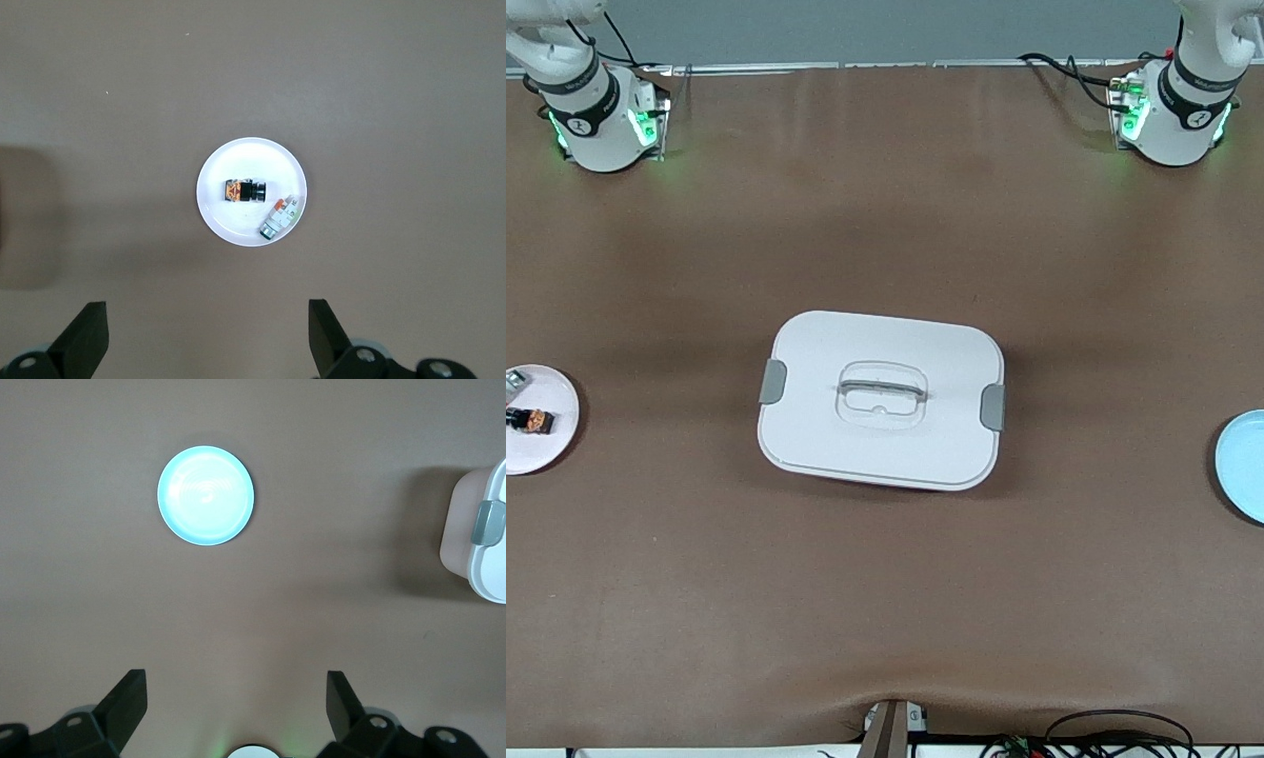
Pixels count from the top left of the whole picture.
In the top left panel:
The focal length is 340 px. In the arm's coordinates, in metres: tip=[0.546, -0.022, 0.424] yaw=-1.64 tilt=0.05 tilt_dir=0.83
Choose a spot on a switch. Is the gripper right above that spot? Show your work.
Switch: at (280, 216)
Going straight down, the gripper lands at: (231, 198)
Gap right in the image ≈ 0.078 m
Gap up in the image ≈ -0.031 m
Image right, in the arm's axes = (cos(yaw), sin(yaw)) = (cos(-1.64), sin(-1.64)) = (-0.069, -0.998)
Image up, in the arm's axes = (-sin(yaw), cos(yaw)) = (0.998, -0.069)
Move = gap right · image right + gap up · image up = 0.078 · (-0.069, -0.998) + (-0.031) · (0.998, -0.069) = (-0.036, -0.076) m
Target = tip + move = (0.546, -0.022) + (-0.036, -0.076) = (0.510, -0.098) m
Length of the move = √((-0.036)² + (-0.076)²) = 0.084 m
Lined up (within 0.02 m)? 0.084 ≥ 0.02, so no
